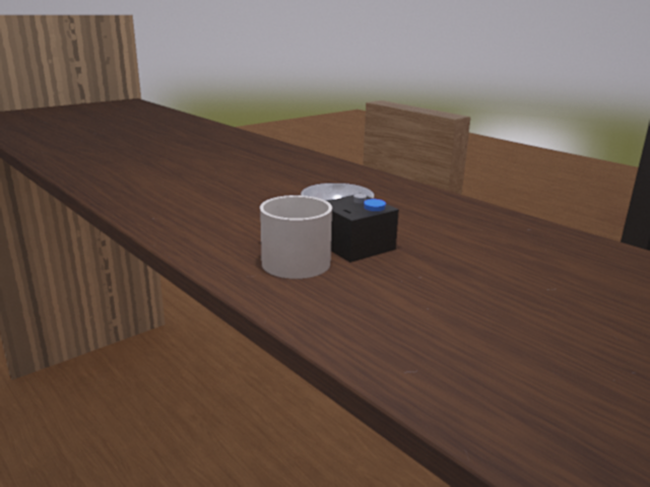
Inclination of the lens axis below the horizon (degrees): 23°
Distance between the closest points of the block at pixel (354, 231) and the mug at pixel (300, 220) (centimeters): 1.6 cm
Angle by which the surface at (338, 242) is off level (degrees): 90°
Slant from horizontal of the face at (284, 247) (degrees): 90°
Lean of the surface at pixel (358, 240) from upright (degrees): 0°
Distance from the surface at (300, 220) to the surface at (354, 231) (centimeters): 9.5 cm
